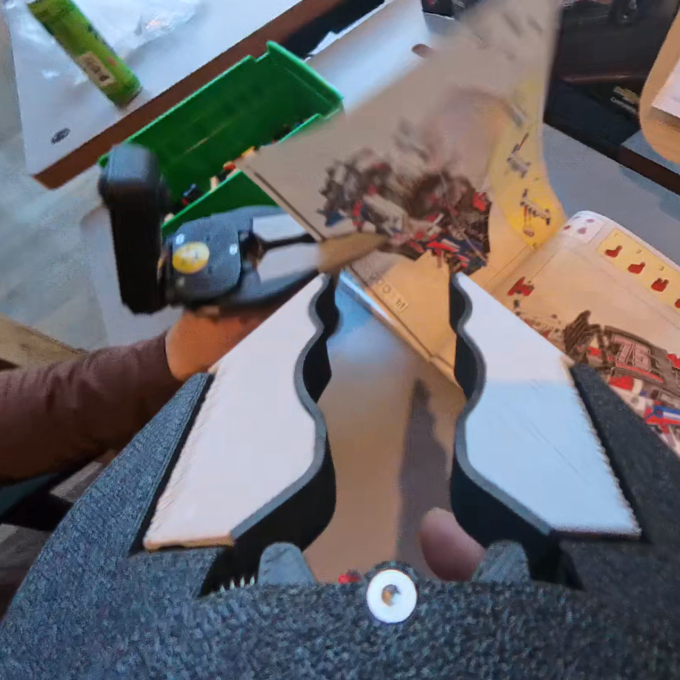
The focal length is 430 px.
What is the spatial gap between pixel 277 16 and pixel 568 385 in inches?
31.69

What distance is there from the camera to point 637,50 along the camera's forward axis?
1.192 ft

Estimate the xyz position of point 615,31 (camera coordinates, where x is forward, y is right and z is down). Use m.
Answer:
(0.375, 0.273, -0.305)

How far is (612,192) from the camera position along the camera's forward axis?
387mm

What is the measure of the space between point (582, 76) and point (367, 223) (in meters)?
0.388

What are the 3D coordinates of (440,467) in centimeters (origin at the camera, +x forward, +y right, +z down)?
(34.6, 8.6, 10.3)

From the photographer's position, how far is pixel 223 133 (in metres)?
0.625

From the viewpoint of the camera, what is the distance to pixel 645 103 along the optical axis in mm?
320

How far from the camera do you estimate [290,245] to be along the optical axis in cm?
32.6

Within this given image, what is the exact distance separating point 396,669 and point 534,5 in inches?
10.27

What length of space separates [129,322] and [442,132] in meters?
0.487

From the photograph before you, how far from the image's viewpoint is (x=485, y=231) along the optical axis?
1.196ft

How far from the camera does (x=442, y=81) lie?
0.206 m

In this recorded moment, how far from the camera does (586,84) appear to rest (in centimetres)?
44.8

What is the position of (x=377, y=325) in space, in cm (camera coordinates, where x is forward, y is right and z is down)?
(43.2, 4.3, -1.6)

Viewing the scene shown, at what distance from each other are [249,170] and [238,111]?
47.1 centimetres

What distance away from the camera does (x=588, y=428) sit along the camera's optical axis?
0.075 meters
